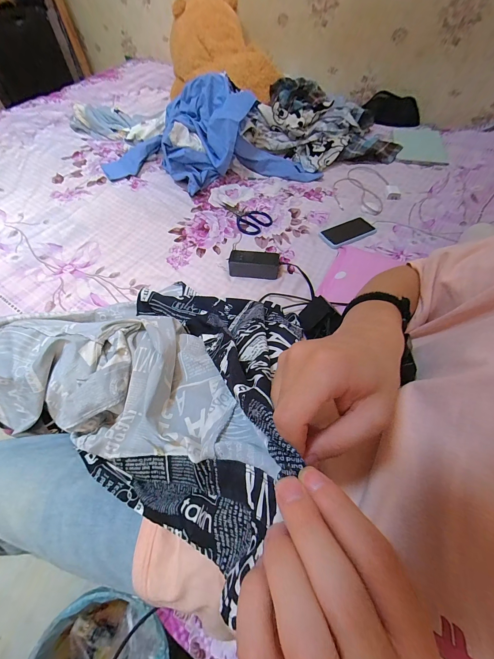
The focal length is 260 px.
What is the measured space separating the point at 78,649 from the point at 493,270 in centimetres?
88.0

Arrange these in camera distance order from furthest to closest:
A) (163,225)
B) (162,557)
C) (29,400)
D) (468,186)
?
1. (468,186)
2. (163,225)
3. (29,400)
4. (162,557)

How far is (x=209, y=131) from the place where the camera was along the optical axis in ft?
2.955

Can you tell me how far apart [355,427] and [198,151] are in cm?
100.7

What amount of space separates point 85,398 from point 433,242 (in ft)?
3.121

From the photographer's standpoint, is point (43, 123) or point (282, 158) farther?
point (43, 123)

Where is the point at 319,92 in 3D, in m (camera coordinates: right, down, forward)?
(0.267, -0.887, 1.077)

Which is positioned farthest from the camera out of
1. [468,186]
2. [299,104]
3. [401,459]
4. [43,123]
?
[43,123]

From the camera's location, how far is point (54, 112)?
1.261 meters

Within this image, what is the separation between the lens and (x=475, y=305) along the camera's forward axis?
0.965 ft

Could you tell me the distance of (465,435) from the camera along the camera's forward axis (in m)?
0.204

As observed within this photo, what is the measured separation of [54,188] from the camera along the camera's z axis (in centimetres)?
93.3

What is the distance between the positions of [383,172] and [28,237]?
47.55 inches

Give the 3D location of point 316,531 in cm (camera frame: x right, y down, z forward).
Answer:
(3.0, 9.0, 11.2)

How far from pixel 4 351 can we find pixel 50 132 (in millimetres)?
1185

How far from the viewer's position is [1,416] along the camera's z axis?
1.575 feet

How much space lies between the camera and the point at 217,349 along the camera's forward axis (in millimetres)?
384

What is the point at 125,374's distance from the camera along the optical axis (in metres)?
0.398

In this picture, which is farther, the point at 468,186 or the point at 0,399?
the point at 468,186

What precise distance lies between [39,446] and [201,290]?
45.7cm

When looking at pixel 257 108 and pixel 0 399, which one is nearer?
pixel 0 399

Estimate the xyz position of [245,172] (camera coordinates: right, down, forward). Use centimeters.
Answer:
(-1.2, -55.9, 100.3)

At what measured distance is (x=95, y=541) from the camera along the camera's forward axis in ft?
0.964
